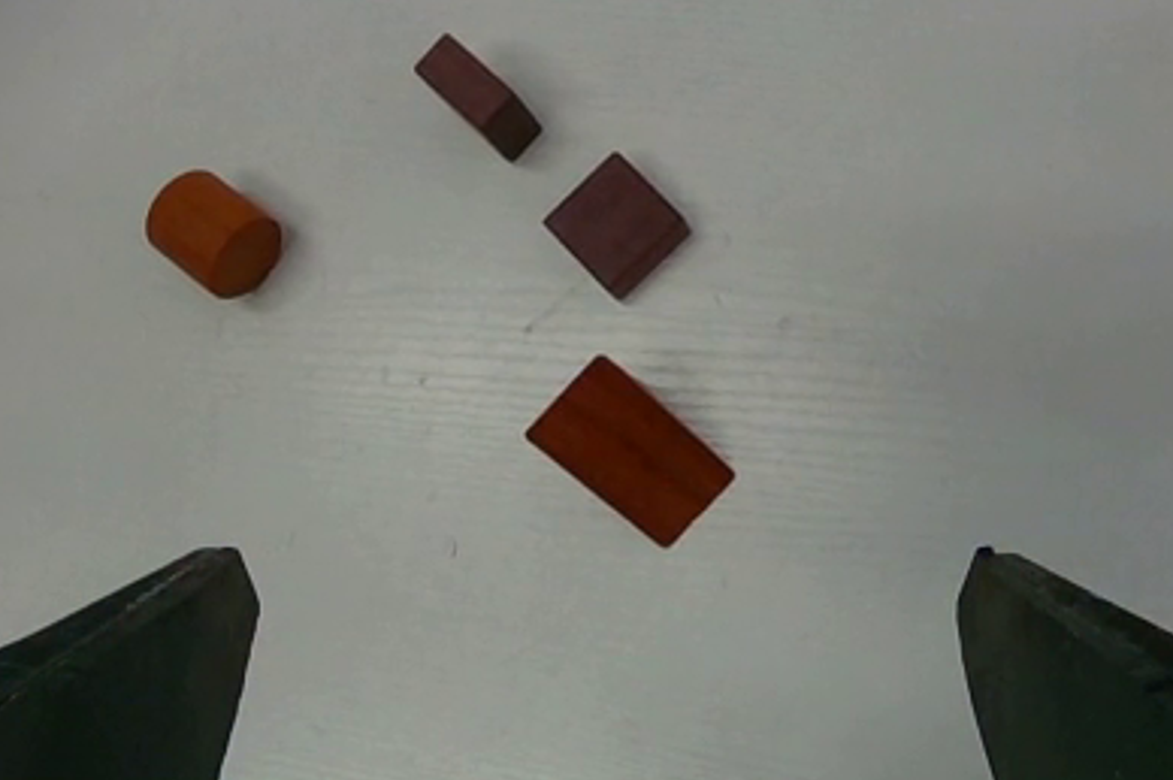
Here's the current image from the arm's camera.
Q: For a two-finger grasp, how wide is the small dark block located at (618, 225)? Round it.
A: 3 centimetres
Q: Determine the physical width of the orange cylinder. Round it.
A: 4 centimetres
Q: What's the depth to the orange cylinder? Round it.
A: 35 centimetres
